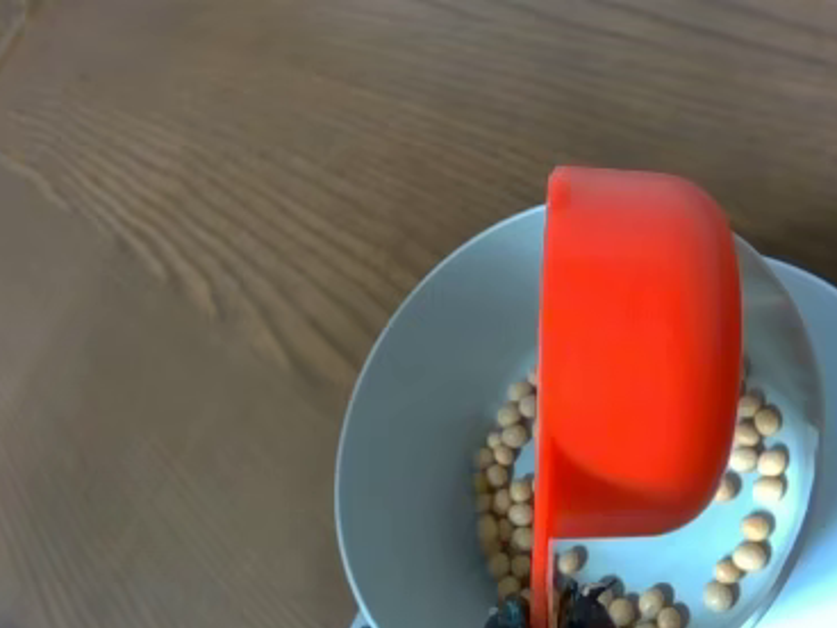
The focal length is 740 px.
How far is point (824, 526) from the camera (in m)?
0.170
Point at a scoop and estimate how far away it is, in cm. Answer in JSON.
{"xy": [637, 285], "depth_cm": 9.7}
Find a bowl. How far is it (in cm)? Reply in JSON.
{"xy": [451, 353], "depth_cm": 20.5}
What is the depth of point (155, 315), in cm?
41.0
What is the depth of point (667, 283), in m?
0.097
